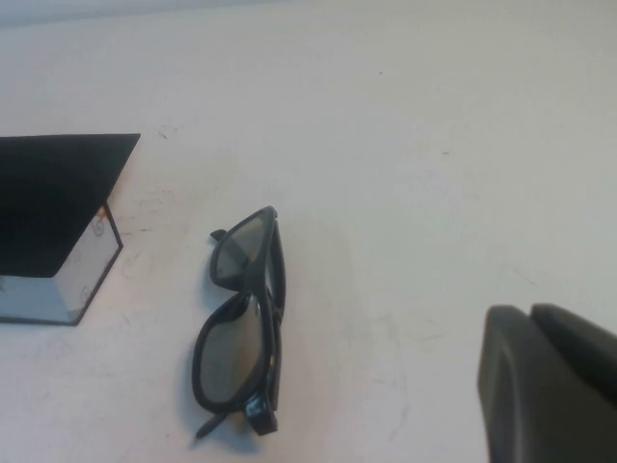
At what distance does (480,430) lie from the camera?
9.71 inches

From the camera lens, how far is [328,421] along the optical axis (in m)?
0.257

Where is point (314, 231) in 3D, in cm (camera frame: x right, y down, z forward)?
(0.5, -0.7, 36.3)

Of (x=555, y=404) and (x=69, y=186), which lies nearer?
(x=555, y=404)

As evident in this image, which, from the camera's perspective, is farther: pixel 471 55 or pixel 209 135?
pixel 471 55

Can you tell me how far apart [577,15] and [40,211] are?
53.4 centimetres

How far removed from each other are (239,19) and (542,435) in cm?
68.3

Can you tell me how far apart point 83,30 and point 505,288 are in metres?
0.612

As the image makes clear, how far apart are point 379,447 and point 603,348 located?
16.5 cm

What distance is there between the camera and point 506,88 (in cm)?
48.6

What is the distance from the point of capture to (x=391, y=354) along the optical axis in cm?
28.2

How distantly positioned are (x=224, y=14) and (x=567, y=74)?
0.400 meters

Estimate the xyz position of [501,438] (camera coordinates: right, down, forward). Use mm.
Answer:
(34, 34, 104)

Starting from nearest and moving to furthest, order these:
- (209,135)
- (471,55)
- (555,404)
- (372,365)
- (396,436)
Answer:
(555,404) → (396,436) → (372,365) → (209,135) → (471,55)

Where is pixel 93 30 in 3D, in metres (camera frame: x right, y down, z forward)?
(-0.254, -0.255, 0.703)

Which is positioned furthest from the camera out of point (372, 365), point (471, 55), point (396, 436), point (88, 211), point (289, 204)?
point (471, 55)

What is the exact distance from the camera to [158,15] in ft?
2.368

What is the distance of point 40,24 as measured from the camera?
2.431 ft

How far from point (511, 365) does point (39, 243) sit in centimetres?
28.4

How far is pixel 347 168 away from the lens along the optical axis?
416 mm

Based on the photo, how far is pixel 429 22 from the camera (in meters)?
0.617

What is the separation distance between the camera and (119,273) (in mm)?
351
